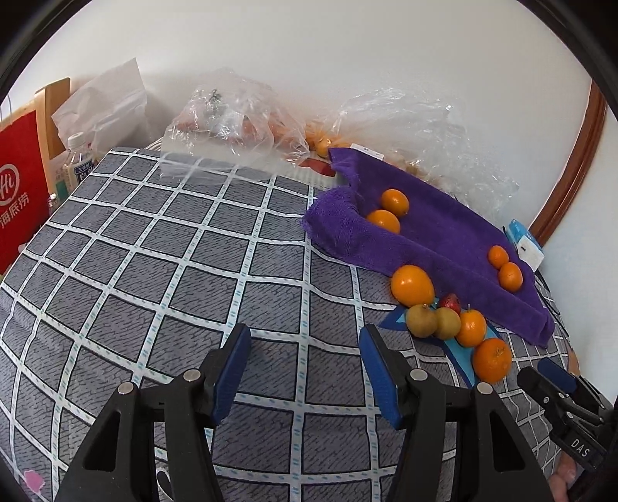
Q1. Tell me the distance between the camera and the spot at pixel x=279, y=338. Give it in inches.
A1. 5.1 inches

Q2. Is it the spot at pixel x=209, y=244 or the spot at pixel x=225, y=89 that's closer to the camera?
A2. the spot at pixel x=209, y=244

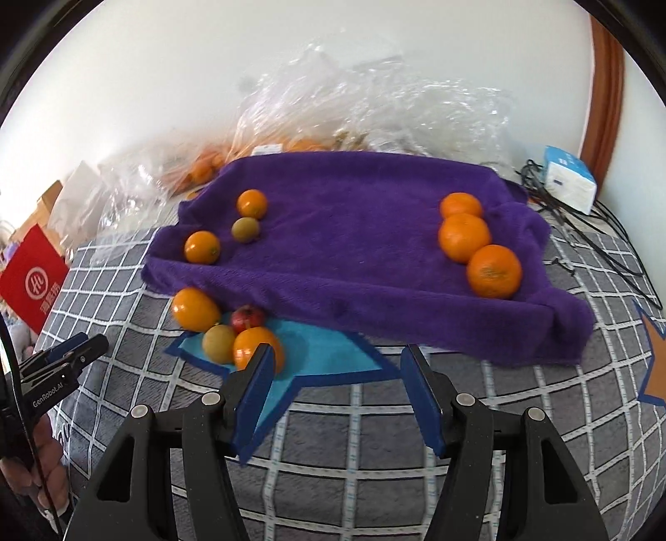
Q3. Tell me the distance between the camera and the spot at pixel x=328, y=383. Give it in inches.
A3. 5.8 inches

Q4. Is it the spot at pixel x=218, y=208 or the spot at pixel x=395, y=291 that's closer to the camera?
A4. the spot at pixel x=395, y=291

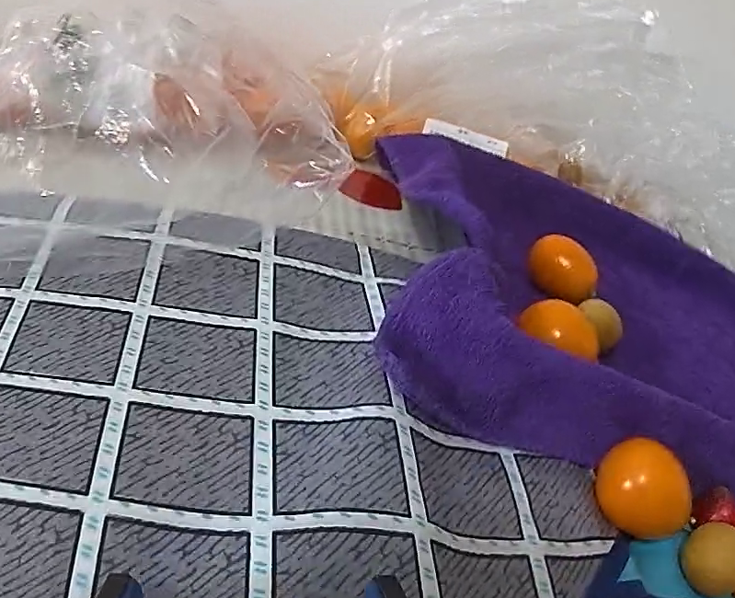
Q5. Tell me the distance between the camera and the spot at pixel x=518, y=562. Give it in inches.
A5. 5.8 inches

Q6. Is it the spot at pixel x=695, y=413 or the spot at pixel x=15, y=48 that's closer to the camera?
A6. the spot at pixel x=695, y=413

